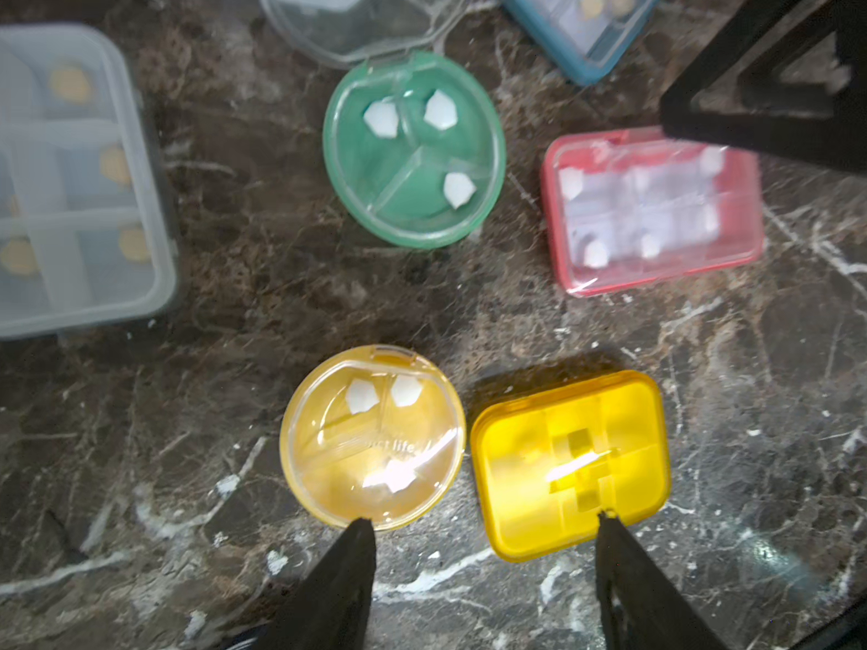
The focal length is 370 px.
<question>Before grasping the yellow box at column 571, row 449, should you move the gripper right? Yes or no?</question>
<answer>yes</answer>
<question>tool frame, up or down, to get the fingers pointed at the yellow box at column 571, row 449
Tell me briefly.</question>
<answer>You'd move down.</answer>
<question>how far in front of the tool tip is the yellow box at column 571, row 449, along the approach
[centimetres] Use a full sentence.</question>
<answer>The fingertips would come level with the yellow box at column 571, row 449 after a forward move of 7.1cm.</answer>
